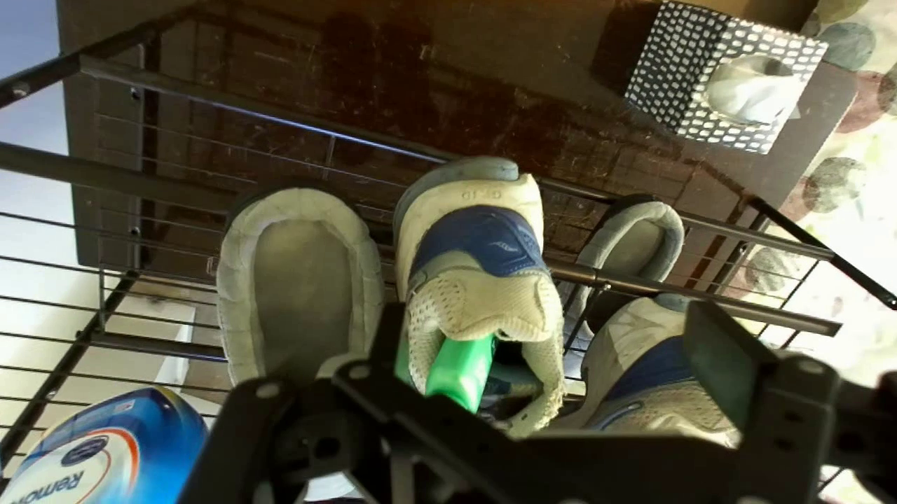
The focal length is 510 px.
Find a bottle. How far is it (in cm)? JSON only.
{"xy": [462, 371], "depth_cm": 23.6}
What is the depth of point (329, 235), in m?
0.275
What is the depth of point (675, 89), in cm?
52.8
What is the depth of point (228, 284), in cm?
26.7
